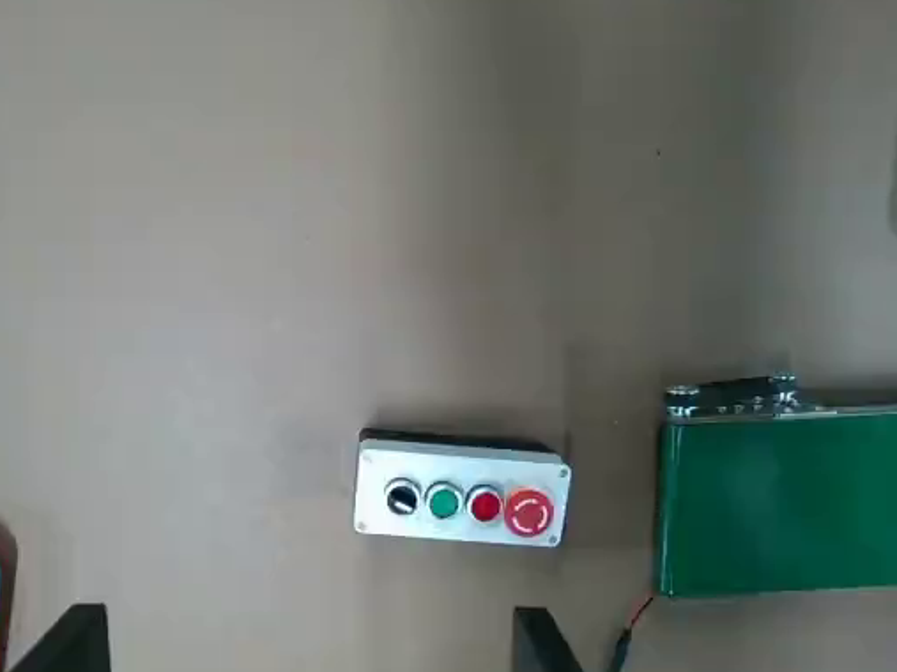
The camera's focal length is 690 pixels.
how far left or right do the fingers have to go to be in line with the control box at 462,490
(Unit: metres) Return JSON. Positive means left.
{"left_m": -0.090}
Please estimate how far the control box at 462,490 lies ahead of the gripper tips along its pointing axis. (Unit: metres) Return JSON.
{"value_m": 0.388}
